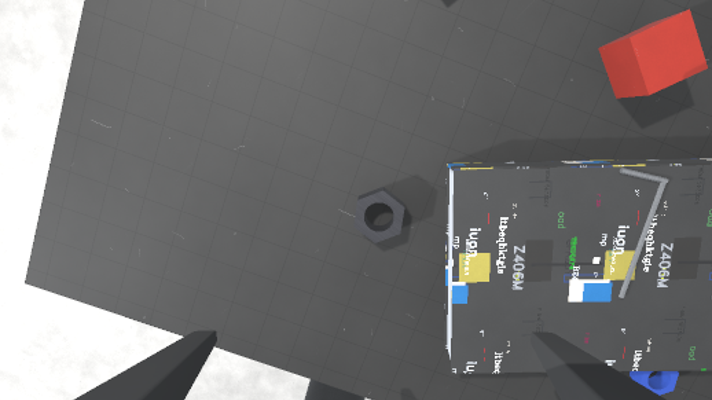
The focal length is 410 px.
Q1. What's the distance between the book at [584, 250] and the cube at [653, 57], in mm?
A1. 121mm

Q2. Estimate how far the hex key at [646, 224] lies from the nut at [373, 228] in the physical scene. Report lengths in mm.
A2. 174mm

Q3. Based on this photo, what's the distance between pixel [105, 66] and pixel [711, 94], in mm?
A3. 407mm

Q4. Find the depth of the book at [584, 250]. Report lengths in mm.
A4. 257mm

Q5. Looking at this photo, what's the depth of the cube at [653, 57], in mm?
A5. 229mm

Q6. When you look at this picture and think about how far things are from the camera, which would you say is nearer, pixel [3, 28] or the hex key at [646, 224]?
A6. The hex key at [646, 224]

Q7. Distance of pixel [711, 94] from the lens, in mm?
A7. 263mm

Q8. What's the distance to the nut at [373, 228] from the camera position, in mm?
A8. 284mm

